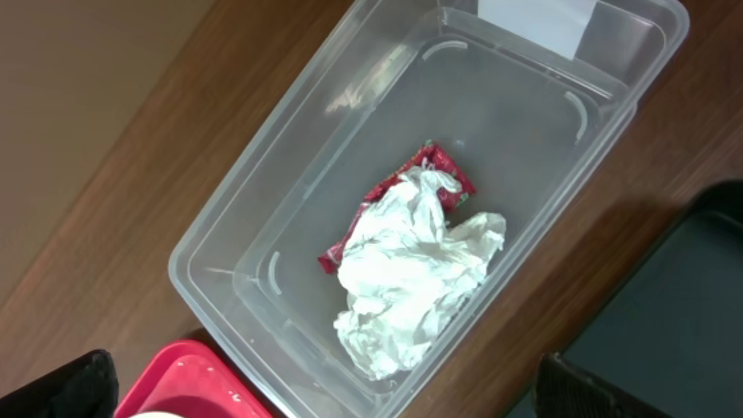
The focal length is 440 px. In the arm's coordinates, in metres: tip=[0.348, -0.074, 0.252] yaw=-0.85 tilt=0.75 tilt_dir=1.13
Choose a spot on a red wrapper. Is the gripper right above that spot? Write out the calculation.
Red wrapper: at (458, 186)
Where the gripper would land: (440, 339)
Error right in the picture: about 0.019 m
Error up in the picture: about 0.114 m
Picture right, in the arm's axes = (cos(yaw), sin(yaw)) = (cos(-0.85), sin(-0.85)) = (0.660, -0.751)
Picture up, in the arm's axes = (-sin(yaw), cos(yaw)) = (0.751, 0.660)
Move = error right * picture right + error up * picture up = 0.019 * (0.660, -0.751) + 0.114 * (0.751, 0.660) = (0.098, 0.061) m
Target = tip + move = (0.348, -0.074) + (0.098, 0.061) = (0.446, -0.013) m
Length of the move = sqrt(0.098^2 + 0.061^2) = 0.115 m
Lined up (within 0.02 m)? 0.115 >= 0.02, so no
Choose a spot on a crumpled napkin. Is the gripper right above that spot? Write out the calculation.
Crumpled napkin: at (415, 275)
Where the gripper would land: (440, 339)
Error right in the picture: about -0.014 m
Error up in the picture: about 0.045 m
Picture right, in the arm's axes = (cos(yaw), sin(yaw)) = (cos(-0.85), sin(-0.85)) = (0.660, -0.751)
Picture up, in the arm's axes = (-sin(yaw), cos(yaw)) = (0.751, 0.660)
Move = error right * picture right + error up * picture up = -0.014 * (0.660, -0.751) + 0.045 * (0.751, 0.660) = (0.025, 0.040) m
Target = tip + move = (0.348, -0.074) + (0.025, 0.040) = (0.373, -0.034) m
Length of the move = sqrt(0.025^2 + 0.040^2) = 0.047 m
Lined up (within 0.02 m)? 0.047 >= 0.02, so no
